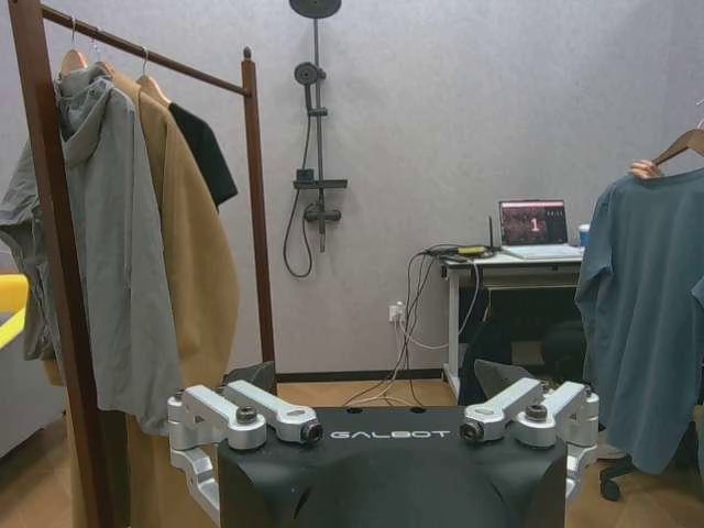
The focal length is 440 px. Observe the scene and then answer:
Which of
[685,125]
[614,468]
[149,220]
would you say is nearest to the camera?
[149,220]

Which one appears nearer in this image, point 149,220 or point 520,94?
point 149,220

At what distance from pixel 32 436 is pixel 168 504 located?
58.95 inches

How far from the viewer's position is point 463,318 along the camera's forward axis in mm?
2145

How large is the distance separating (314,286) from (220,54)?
1.292m

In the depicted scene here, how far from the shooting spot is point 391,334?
2416mm

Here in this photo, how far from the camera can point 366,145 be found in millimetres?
2261

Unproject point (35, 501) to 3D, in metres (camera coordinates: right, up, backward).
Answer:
(-1.167, -0.850, -1.576)

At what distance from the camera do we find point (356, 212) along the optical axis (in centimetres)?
231.5

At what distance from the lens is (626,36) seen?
217.3 centimetres

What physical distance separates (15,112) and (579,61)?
291.9 cm

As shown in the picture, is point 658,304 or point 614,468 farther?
point 614,468

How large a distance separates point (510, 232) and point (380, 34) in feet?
3.920

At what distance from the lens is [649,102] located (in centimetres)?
222.2

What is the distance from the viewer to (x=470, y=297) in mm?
2119

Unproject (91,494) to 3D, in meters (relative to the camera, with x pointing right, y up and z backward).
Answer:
(-0.573, -0.493, -0.939)

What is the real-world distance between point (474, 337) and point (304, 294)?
980 mm

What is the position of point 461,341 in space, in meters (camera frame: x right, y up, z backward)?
(0.542, -0.362, -2.174)

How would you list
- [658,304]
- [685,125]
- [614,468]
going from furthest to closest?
[685,125], [614,468], [658,304]

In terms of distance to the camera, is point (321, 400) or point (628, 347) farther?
point (321, 400)

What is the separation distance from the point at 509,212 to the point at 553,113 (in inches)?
23.88

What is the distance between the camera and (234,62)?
2.189 m

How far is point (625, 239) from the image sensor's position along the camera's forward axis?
1.158m
